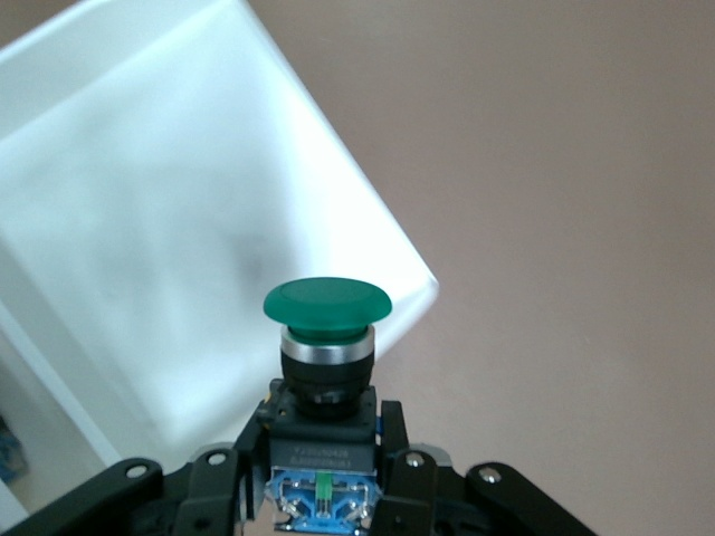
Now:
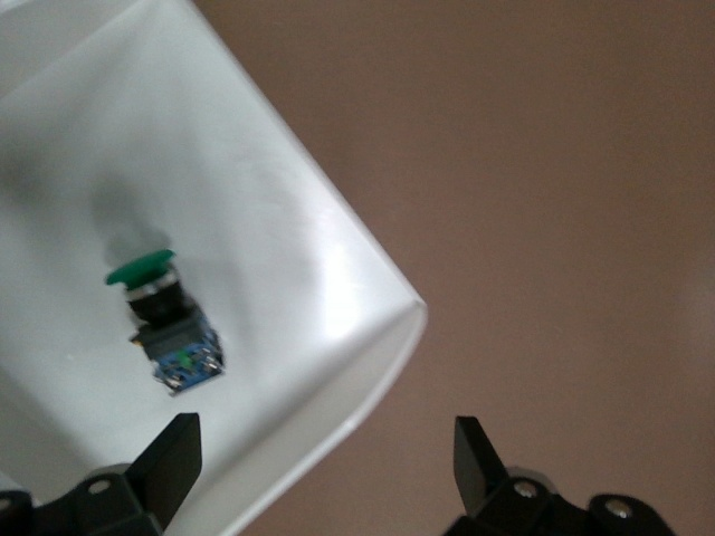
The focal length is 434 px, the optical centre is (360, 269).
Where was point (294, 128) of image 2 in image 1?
[330, 126]
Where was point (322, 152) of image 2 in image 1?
[353, 148]
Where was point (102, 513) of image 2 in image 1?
on the gripper
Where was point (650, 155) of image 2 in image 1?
[684, 169]
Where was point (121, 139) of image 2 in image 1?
[182, 122]
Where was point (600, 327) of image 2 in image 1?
[630, 342]
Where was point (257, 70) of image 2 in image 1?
[302, 77]
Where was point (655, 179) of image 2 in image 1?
[689, 193]
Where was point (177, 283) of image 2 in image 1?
moved
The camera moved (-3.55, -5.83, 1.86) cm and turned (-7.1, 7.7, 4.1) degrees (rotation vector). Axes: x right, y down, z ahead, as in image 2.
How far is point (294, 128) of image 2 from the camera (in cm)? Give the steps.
In image 1: (330, 126)
Lens distortion: small
Without the rotation = (330, 126) rotated by (7.1, -7.7, -4.1) degrees = (254, 65)
Shift in y = 65 - 128 = -63 px
Pixels from centre = 65 - 269 = -204 px
Depth = (focal length * move down - pixels from centre * move ahead) / shift = (434 * (-5.83) - (-204) * 1.86) / (-63) = (-2530.22 - (-379.44)) / (-63) = -2150.78 / (-63) = 34.1 cm
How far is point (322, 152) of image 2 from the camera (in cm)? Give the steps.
In image 1: (353, 148)
Lens distortion: small
Without the rotation = (353, 148) rotated by (7.1, -7.7, -4.1) degrees = (281, 89)
Shift in y = 89 - 152 = -63 px
Pixels from centre = 89 - 269 = -180 px
Depth = (focal length * move down - pixels from centre * move ahead) / shift = (434 * (-5.83) - (-180) * 1.86) / (-63) = (-2530.22 - (-334.8)) / (-63) = -2195.42 / (-63) = 34.8 cm
